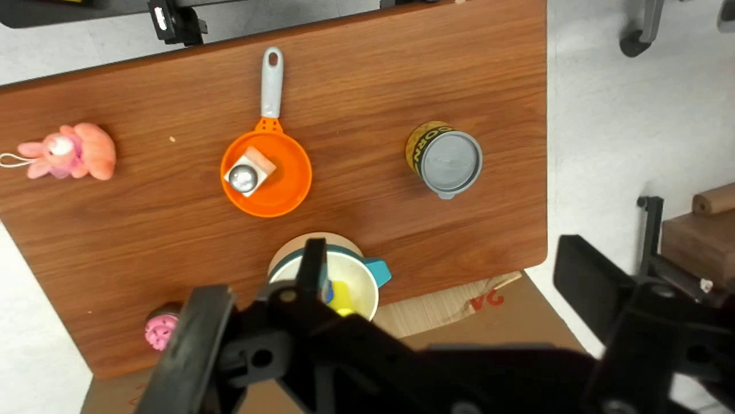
The distance from the camera to the point at (242,357) is 0.11 metres.
The range from the camera to the point at (700,169) is 1.50 metres.
In the depth comparison of the point at (703,295) and the point at (126,240), the closer one is the point at (126,240).
In camera coordinates, the point at (103,252) has a depth of 0.45 metres.
From the lens, the point at (684,90) is about 1.36 metres away.
